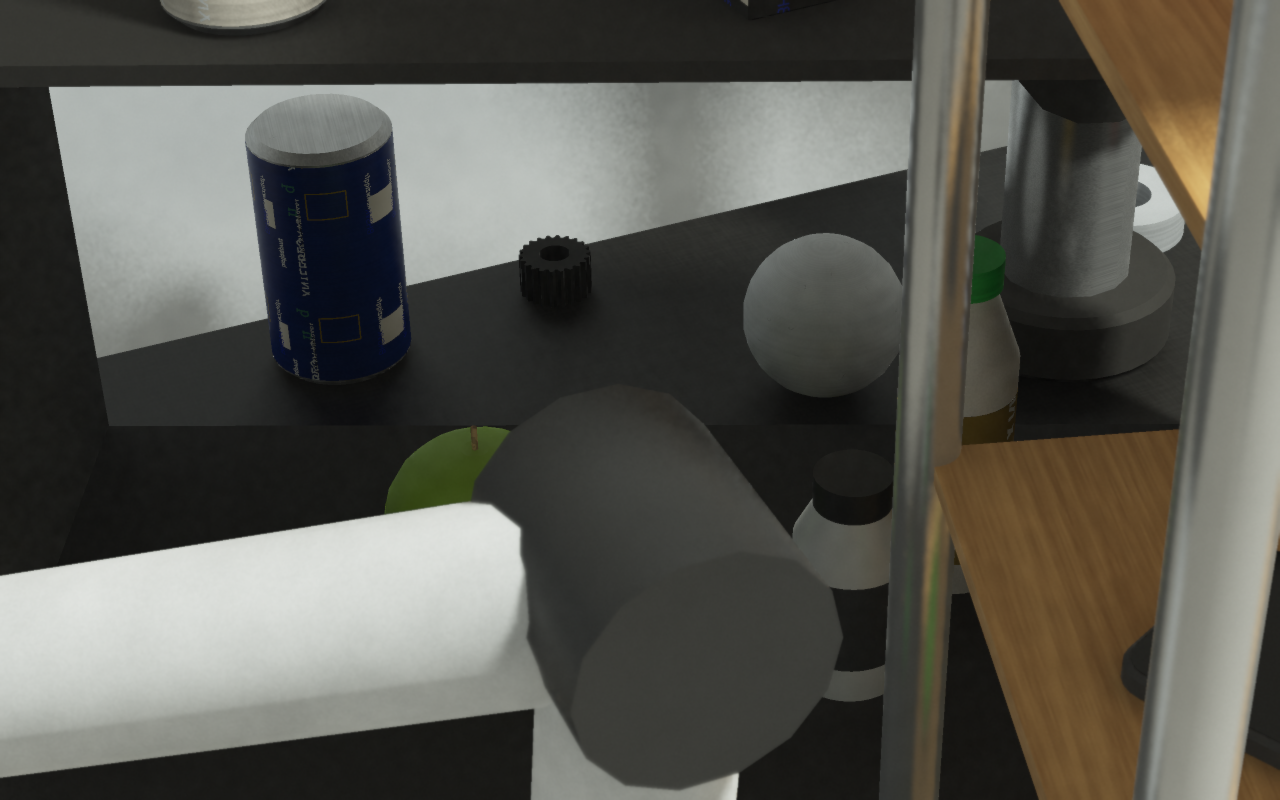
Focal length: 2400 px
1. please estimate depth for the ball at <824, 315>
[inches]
41.5 inches
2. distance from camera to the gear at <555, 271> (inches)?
45.8 inches
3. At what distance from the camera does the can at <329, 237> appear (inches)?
42.2 inches
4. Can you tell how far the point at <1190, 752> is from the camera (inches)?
17.8 inches
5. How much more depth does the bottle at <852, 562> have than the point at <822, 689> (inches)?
17.2 inches
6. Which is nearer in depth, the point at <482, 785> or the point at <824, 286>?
The point at <482, 785>
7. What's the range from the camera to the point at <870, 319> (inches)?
41.7 inches
